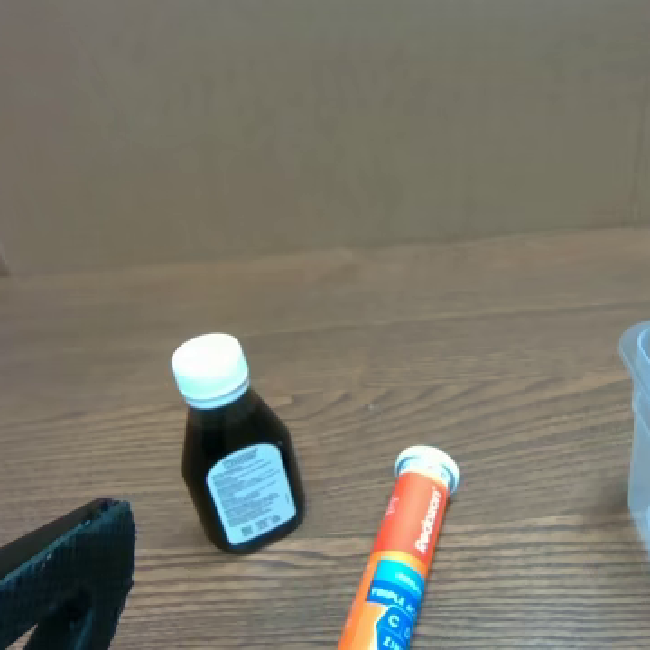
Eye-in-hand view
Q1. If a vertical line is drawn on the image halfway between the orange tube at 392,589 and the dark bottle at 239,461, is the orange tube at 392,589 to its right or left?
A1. right

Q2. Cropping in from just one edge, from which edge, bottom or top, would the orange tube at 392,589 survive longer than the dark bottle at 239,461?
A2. top

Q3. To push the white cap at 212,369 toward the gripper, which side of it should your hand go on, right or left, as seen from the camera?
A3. left

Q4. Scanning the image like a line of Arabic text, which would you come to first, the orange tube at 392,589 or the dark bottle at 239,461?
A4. the orange tube

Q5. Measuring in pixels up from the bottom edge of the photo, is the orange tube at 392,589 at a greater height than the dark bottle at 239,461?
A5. no

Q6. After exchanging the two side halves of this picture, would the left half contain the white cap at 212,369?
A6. no

